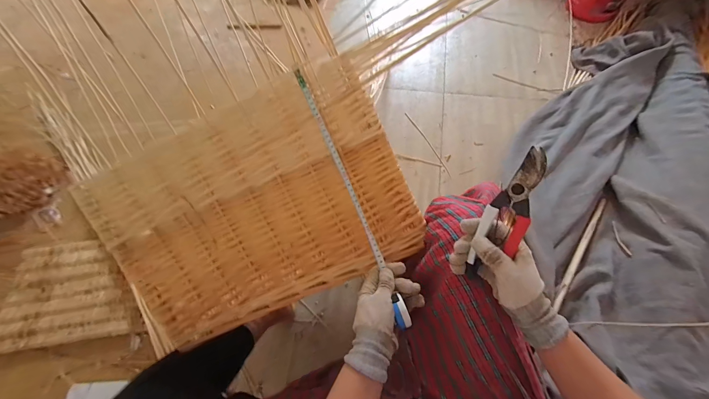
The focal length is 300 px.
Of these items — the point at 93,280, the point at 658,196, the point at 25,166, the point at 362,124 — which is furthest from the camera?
the point at 25,166

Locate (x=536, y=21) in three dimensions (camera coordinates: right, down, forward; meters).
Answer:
(0.866, -0.850, 1.422)

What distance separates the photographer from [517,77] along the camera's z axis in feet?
4.219

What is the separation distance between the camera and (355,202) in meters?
0.505

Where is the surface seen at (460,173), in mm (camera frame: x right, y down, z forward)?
(377, -92, 1064)

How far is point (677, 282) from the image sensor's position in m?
0.745

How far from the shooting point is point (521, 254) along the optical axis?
39.2 cm

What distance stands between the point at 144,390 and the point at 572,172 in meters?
1.200

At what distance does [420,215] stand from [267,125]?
31.3 centimetres

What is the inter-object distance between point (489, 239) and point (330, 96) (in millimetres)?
336

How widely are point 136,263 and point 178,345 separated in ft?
0.562

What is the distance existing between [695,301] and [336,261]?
2.875 ft

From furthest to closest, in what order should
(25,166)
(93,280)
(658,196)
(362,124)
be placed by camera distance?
(25,166) > (93,280) > (658,196) > (362,124)

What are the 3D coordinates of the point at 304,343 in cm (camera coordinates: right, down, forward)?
(-14.9, 42.9, 88.7)

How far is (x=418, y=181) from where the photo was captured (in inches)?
42.97

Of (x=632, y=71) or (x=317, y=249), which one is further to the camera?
(x=632, y=71)

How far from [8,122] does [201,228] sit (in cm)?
153.9

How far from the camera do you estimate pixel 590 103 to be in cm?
108.7

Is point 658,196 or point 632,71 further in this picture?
point 632,71

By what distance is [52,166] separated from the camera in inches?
43.80

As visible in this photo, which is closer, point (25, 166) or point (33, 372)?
point (33, 372)

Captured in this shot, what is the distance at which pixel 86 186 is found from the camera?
1.676ft

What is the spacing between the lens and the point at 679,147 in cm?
95.4
